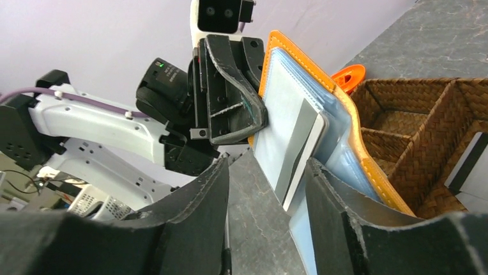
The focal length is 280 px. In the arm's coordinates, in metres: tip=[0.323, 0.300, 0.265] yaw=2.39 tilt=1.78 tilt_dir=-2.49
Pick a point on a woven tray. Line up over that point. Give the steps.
Woven tray: at (405, 136)
Going straight down, the gripper lands at: (291, 185)
Offset right in the image ≈ 0.067 m
Offset up in the image ≈ 0.152 m
Image right, in the arm's axes = (cos(yaw), sin(yaw)) = (cos(2.39), sin(2.39)) = (-0.731, 0.683)
Image up, in the arm's axes = (-sin(yaw), cos(yaw)) = (-0.683, -0.731)
Move = offset right × image right + offset up × image up = 0.067 × (-0.731, 0.683) + 0.152 × (-0.683, -0.731) = (-0.153, -0.065) m
Goal = tip + move = (0.323, 0.300) + (-0.153, -0.065) = (0.170, 0.235) m
Length of the move = √((-0.153)² + (-0.065)²) = 0.166 m
Already lined up (within 0.02 m)? 0.166 ≥ 0.02, so no
